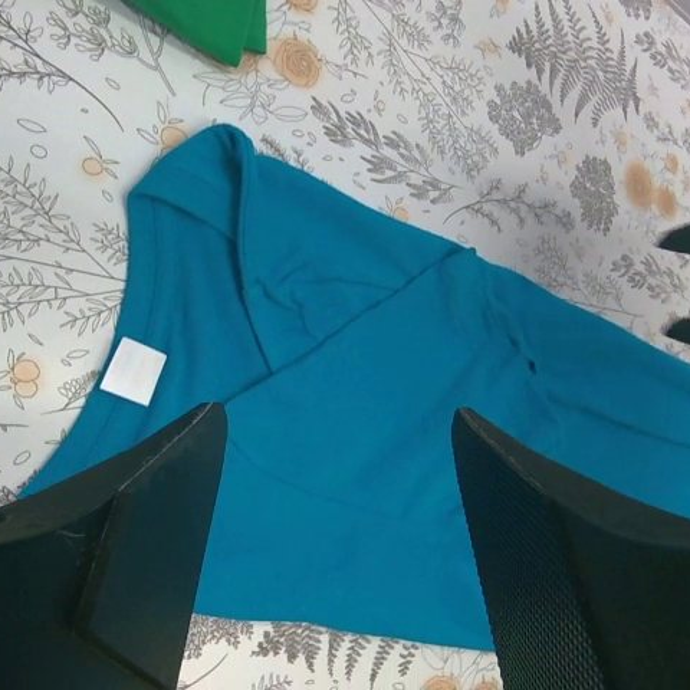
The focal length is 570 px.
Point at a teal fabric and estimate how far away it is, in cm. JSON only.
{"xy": [342, 327], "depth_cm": 31.6}
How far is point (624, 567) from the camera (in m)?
0.058
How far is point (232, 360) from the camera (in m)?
0.286
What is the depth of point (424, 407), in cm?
34.0
